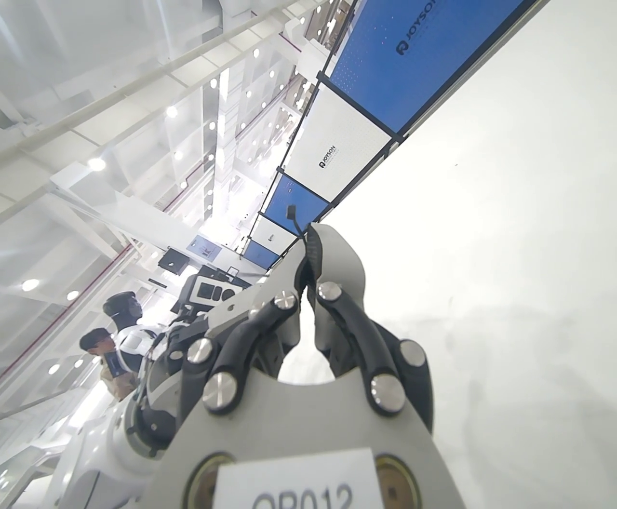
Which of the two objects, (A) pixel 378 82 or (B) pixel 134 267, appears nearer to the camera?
(A) pixel 378 82

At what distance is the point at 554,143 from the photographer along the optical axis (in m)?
0.172

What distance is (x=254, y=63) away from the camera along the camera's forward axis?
7638mm

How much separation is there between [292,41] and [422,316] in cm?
1077.4

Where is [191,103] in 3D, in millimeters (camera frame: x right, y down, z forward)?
(-3766, -4284, 6620)

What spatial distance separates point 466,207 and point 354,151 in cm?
266.6

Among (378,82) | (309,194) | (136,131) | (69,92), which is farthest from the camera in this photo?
(136,131)

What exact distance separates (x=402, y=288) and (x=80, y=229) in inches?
311.66

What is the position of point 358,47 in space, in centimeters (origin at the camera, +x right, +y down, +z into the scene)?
(38.7, -166.9, 186.5)

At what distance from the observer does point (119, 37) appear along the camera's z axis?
16.125 ft

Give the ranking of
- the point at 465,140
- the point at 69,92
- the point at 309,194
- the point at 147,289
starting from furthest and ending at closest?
the point at 147,289
the point at 69,92
the point at 309,194
the point at 465,140

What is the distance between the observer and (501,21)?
4.876ft

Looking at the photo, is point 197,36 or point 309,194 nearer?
point 309,194

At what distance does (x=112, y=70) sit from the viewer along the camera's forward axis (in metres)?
5.116

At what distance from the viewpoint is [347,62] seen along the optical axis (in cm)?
197.0

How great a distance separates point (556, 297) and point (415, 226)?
162 millimetres

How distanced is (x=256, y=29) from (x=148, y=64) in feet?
12.231

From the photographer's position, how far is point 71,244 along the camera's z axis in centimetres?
550.0

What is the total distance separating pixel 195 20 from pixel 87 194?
568.9 centimetres

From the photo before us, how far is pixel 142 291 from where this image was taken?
6717 mm

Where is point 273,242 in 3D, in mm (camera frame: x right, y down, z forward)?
(-809, -8, 4538)

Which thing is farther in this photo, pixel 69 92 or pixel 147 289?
pixel 147 289

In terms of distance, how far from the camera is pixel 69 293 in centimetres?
600.7
